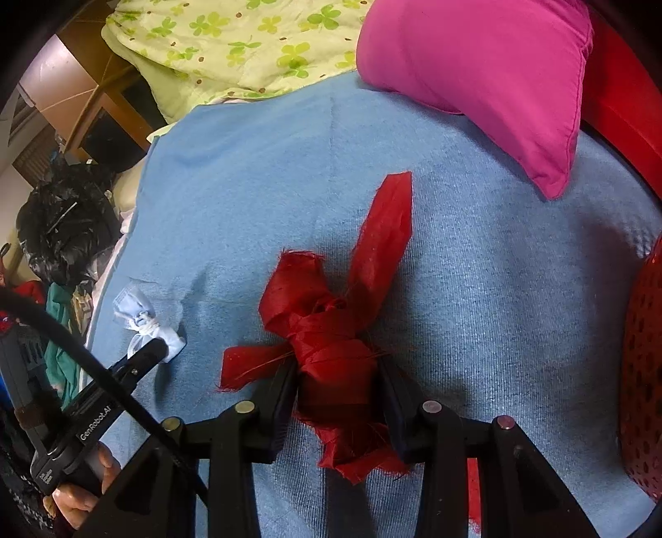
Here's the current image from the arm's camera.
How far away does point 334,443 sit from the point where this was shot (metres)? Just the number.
0.092
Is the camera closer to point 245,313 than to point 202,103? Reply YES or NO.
YES
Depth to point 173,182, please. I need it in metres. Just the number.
0.406
